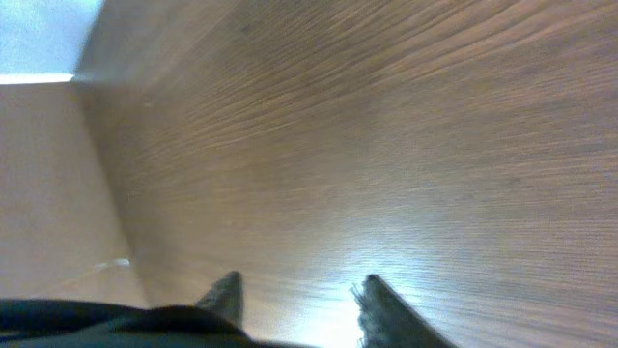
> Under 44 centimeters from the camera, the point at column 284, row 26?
Yes
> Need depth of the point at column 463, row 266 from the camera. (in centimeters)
Roughly 17.9 centimeters
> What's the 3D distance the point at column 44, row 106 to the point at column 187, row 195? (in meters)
Roughly 0.490 meters
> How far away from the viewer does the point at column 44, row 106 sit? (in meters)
Roughly 0.654 meters
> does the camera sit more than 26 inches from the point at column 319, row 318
No
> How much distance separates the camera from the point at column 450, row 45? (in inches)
Roughly 6.1 inches
